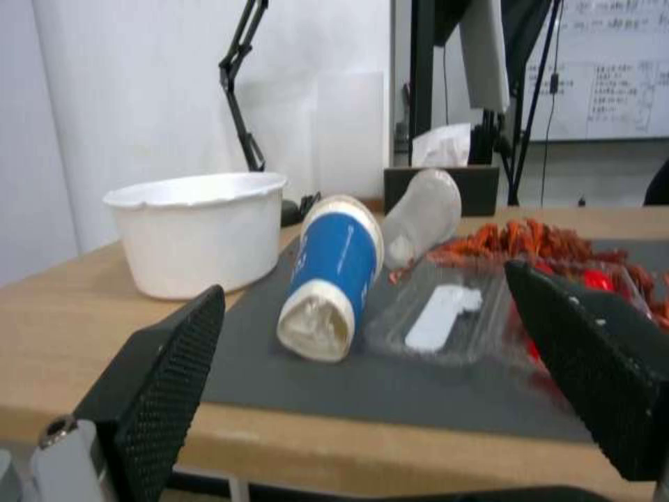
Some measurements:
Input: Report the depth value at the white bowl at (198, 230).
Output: 0.373 m or so.
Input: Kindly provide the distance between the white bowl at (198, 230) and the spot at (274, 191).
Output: I get 0.097 m.
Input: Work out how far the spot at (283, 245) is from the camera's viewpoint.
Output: Around 0.585 m.
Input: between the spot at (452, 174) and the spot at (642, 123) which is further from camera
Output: The spot at (642, 123) lies farther out.
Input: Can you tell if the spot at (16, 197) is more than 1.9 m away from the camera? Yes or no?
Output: No
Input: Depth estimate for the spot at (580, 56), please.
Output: Estimated at 2.168 m.
